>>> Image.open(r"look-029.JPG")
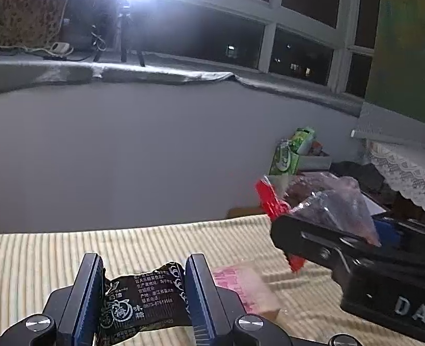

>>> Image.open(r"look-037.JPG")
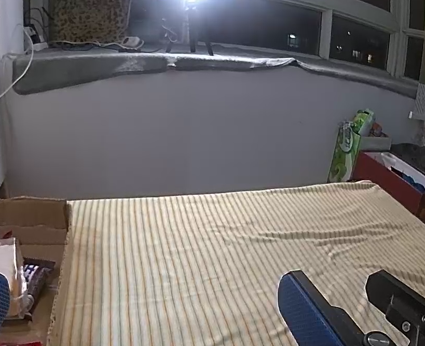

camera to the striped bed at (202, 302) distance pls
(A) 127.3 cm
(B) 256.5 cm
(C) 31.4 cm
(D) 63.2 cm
(C)
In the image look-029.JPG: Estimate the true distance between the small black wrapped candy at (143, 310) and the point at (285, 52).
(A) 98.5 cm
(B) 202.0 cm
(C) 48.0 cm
(B)
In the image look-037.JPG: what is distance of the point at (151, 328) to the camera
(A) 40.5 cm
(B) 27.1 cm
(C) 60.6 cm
(B)
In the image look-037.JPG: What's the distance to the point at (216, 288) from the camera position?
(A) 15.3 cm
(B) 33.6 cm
(B)
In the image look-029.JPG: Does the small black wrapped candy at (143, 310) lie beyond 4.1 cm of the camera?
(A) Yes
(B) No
(A)
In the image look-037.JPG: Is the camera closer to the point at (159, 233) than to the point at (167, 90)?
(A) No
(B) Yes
(B)
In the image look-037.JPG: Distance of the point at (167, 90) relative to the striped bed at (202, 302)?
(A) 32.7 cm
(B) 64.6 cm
(B)
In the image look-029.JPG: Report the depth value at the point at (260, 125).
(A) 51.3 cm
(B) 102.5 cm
(B)
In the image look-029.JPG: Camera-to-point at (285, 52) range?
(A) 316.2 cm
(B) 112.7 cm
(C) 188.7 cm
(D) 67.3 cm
(C)
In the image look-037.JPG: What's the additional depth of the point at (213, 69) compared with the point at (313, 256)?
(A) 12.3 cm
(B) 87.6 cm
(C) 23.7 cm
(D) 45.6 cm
(D)
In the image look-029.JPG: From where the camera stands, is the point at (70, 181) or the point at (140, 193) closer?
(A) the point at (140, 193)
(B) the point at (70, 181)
(B)
